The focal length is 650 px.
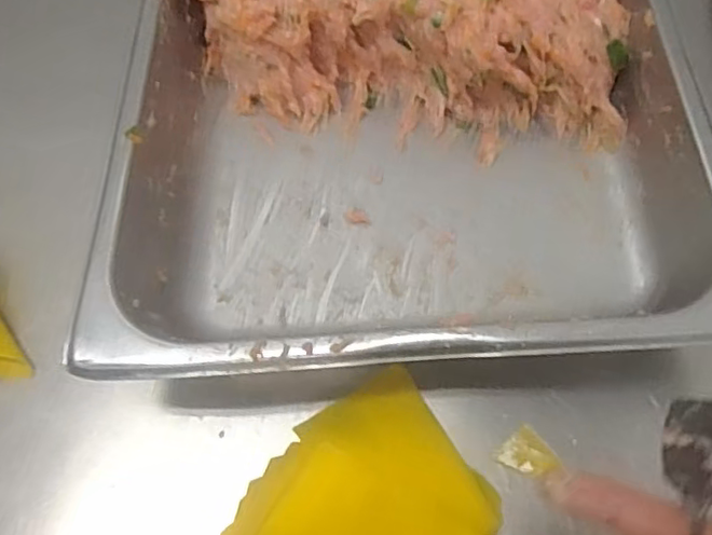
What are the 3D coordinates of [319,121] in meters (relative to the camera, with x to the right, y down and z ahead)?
(-0.021, -0.096, 0.424)

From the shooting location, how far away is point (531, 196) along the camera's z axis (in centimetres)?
38.9

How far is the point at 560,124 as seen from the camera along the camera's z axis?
1.325ft

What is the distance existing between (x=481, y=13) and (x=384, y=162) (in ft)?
0.347

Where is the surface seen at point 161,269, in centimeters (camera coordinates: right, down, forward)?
(-10.0, 0.0, 35.8)

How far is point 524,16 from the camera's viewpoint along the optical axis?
0.369 meters

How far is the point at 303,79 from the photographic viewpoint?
417 millimetres

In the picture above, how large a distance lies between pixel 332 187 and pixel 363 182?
19 millimetres

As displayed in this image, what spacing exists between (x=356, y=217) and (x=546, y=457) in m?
0.172

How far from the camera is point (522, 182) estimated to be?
1.291 ft

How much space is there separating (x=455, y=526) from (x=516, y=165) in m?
0.259

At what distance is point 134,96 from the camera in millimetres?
373

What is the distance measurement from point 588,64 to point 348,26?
0.148m

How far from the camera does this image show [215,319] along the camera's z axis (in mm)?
365

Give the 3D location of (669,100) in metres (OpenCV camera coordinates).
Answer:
(0.176, -0.094, 0.346)

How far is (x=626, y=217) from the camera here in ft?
1.209

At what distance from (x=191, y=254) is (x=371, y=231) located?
0.336 ft

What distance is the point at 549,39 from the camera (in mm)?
368
